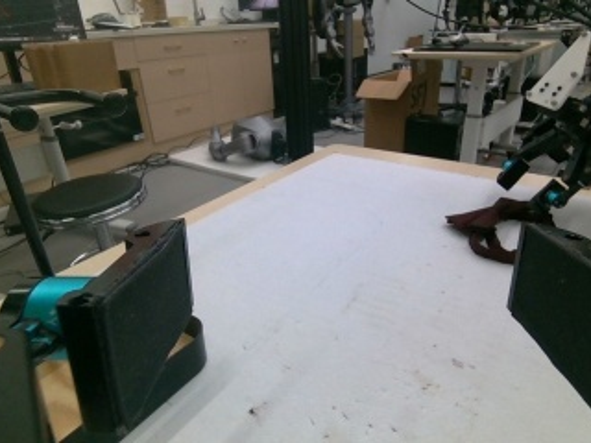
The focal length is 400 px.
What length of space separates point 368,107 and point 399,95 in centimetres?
19.6

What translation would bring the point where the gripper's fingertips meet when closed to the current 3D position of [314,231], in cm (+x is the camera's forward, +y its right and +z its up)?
(35.5, 0.9, -0.4)

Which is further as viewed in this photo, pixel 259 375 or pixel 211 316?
pixel 211 316

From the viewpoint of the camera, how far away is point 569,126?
0.421 meters

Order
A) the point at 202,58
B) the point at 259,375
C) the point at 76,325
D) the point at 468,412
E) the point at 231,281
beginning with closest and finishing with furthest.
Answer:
the point at 76,325 → the point at 468,412 → the point at 259,375 → the point at 231,281 → the point at 202,58

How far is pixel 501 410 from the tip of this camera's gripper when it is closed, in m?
0.207

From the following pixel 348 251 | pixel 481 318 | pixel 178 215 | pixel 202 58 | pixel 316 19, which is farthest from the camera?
pixel 316 19

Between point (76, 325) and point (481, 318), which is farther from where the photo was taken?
point (481, 318)

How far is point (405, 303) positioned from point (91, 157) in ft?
8.912

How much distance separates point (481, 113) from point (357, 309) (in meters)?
1.935

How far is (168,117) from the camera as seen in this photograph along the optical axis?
2.932 m

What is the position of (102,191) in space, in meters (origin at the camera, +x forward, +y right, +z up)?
(1.240, -0.586, 0.093)

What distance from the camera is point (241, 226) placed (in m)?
0.491

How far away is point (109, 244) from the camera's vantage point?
1.343 m

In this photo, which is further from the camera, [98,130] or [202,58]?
[202,58]

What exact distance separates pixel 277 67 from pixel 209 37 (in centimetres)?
79.3

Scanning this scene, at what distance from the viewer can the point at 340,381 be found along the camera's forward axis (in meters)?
0.274

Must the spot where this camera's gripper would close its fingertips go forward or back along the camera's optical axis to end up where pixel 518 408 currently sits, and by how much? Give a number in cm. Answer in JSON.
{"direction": "forward", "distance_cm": 13.2}

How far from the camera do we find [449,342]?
299 mm

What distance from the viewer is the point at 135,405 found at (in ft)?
0.228

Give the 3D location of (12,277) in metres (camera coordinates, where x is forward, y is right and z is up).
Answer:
(1.630, -1.128, -0.224)

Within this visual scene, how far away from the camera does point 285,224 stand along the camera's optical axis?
0.488 m

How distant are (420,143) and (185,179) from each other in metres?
1.415

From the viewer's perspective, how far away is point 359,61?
12.040 ft

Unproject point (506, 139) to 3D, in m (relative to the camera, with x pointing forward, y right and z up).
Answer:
(2.560, 1.384, 0.538)

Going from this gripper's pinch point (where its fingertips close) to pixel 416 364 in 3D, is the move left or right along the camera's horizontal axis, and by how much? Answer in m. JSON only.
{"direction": "right", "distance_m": 0.073}

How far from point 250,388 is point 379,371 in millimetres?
90
